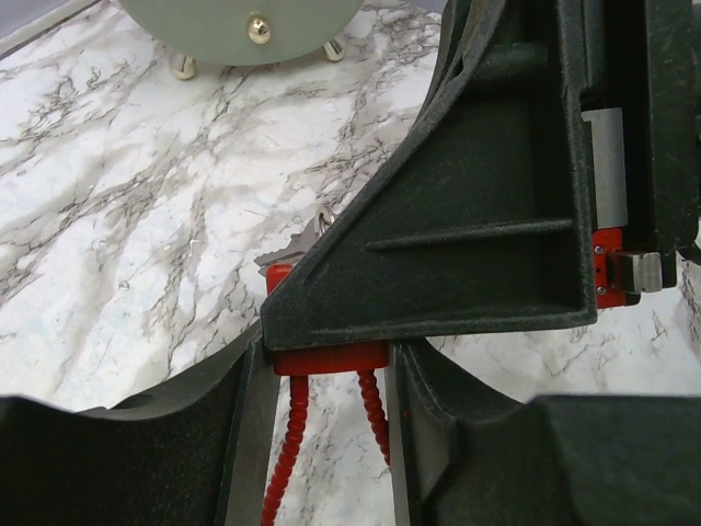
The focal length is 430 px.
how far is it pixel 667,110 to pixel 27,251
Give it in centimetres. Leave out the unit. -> 38.7
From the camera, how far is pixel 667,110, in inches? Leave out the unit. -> 3.6
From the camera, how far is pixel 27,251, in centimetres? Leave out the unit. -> 31.8
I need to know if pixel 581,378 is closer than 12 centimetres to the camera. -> No.
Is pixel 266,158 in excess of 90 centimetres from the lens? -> No.
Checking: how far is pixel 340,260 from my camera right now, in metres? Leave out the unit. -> 0.109
